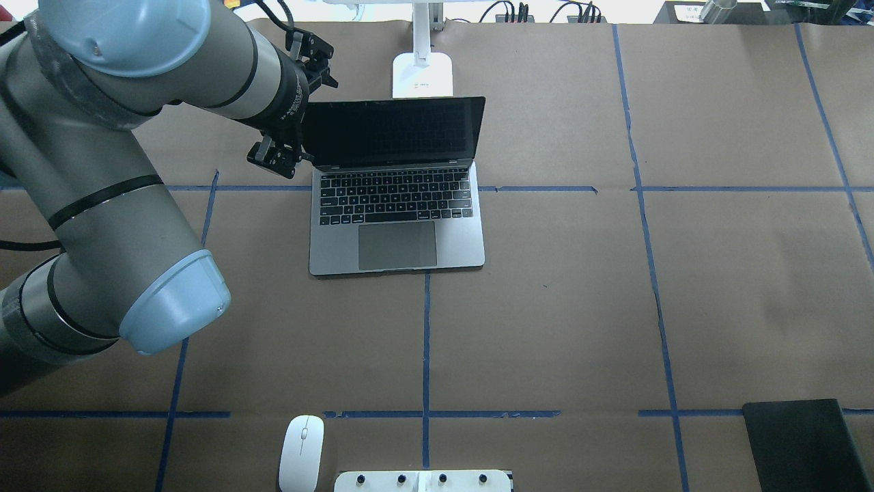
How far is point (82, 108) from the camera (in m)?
0.298
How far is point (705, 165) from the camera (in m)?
0.922
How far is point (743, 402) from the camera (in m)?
0.765
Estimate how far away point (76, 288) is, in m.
0.319
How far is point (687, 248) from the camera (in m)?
0.860
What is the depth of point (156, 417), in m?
0.751
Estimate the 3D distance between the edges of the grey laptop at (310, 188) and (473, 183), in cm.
30.3
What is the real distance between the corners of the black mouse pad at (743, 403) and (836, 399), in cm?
14.4
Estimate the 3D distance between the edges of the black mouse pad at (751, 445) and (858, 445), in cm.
15.9
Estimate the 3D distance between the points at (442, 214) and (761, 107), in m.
0.701
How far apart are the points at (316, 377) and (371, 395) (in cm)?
9.6
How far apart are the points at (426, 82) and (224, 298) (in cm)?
71.8
